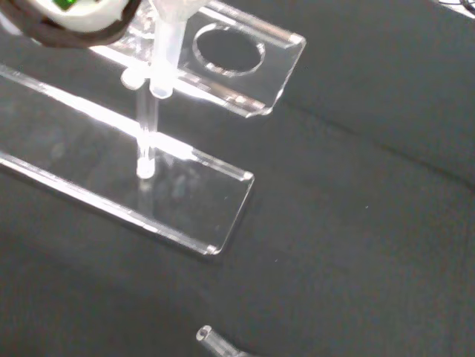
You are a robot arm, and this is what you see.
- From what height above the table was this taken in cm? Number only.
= 38.4
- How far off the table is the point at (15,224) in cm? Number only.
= 0.0
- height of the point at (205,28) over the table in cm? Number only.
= 18.5
